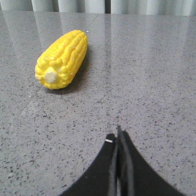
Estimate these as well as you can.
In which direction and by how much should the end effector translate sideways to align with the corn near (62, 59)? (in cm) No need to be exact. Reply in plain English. The side-to-side move that centers the gripper on the corn near (62, 59) is 7 centimeters left.
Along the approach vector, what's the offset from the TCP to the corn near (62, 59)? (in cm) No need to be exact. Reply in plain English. The forward distance from the fingertips along the gripper's axis to the corn near (62, 59) is 14 centimeters.
